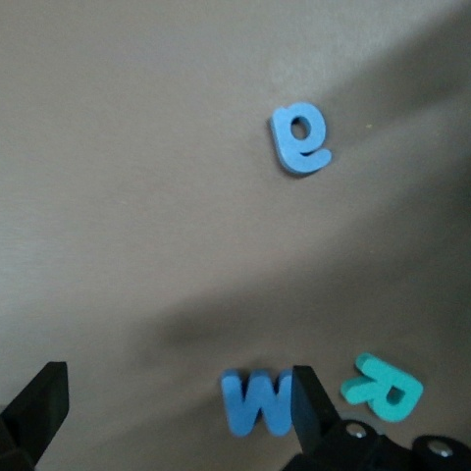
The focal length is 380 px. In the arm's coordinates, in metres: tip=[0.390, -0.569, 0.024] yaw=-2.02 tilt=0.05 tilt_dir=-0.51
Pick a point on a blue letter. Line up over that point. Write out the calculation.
Blue letter: at (261, 397)
Where the gripper would land: (184, 359)
Gap right in the image ~ 0.037 m
Gap up in the image ~ -0.018 m
Image right, in the arm's axes = (cos(yaw), sin(yaw)) = (cos(-2.02), sin(-2.02)) = (-0.434, -0.901)
Image up, in the arm's axes = (-sin(yaw), cos(yaw)) = (0.901, -0.434)
Move = gap right * image right + gap up * image up = 0.037 * (-0.434, -0.901) + (-0.018) * (0.901, -0.434) = (-0.032, -0.026) m
Target = tip + move = (0.390, -0.569) + (-0.032, -0.026) = (0.358, -0.595) m
Length of the move = sqrt((-0.032)**2 + (-0.026)**2) = 0.041 m
Lined up already (within 0.02 m)? 0.041 >= 0.02, so no
